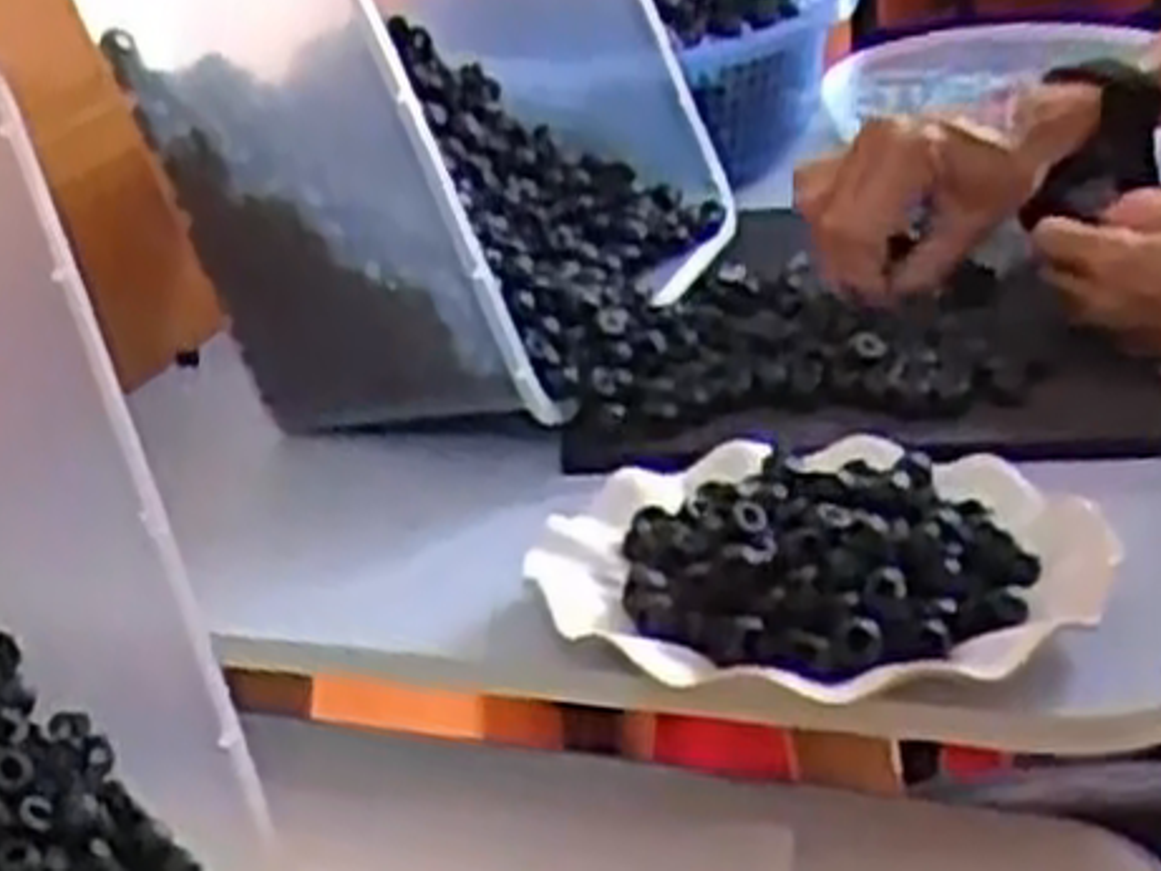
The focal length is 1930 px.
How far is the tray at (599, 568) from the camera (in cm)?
65.4
